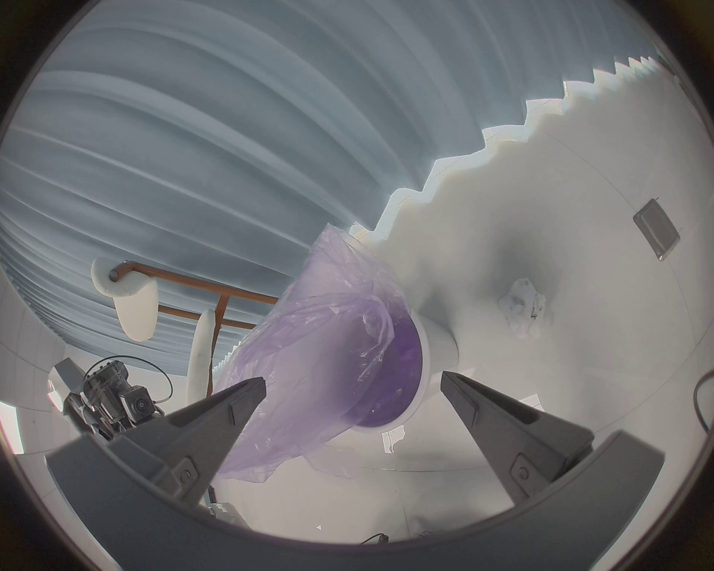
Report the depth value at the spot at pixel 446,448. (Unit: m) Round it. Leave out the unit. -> 0.33
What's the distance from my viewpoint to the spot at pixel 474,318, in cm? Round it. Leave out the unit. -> 39
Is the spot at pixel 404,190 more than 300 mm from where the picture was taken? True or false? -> true
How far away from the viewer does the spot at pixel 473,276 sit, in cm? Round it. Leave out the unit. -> 41
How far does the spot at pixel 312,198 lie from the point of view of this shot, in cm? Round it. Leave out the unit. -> 59
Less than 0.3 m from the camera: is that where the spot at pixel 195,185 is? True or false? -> false
